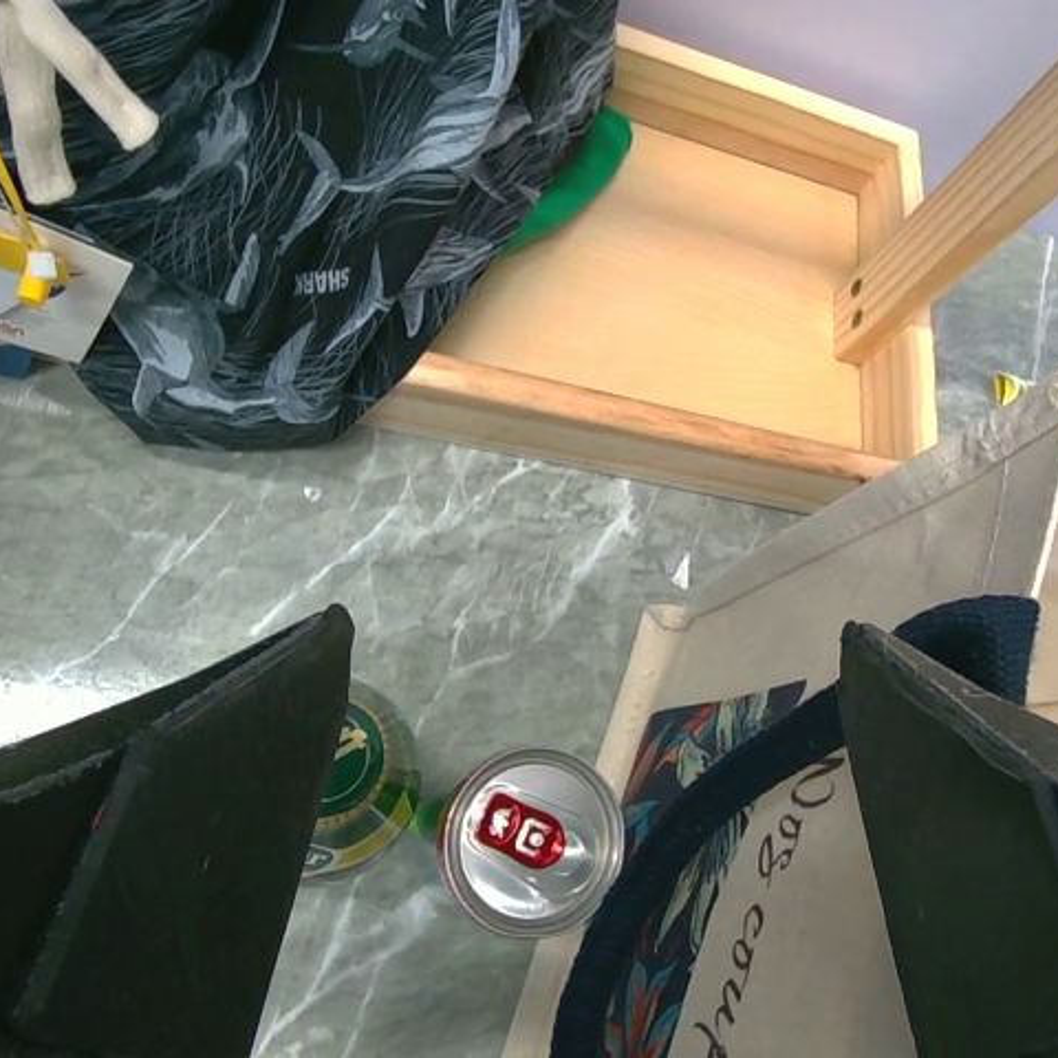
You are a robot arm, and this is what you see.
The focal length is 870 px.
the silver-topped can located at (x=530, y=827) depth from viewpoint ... 24.0cm
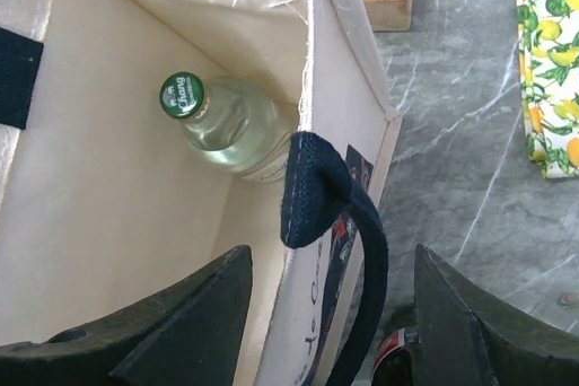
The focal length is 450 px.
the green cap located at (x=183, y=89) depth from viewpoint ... 24.5cm
